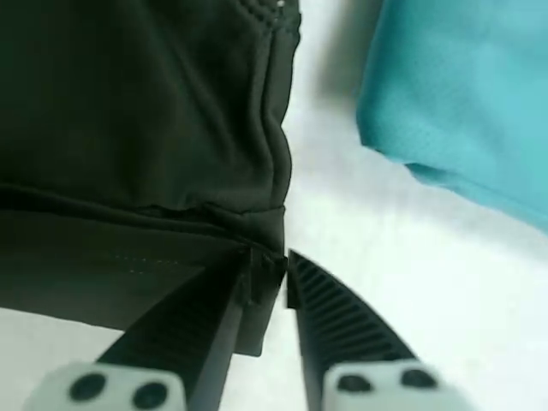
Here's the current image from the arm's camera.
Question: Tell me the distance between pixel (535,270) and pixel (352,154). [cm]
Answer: approximately 7.7 centimetres

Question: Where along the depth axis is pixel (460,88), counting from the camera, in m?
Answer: approximately 0.087 metres

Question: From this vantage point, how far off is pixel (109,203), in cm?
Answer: approximately 11.9 centimetres

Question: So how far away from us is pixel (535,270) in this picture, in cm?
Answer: approximately 13.4 centimetres

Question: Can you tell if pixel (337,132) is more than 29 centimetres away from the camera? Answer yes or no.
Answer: no

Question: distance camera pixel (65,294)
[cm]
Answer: approximately 12.8 centimetres

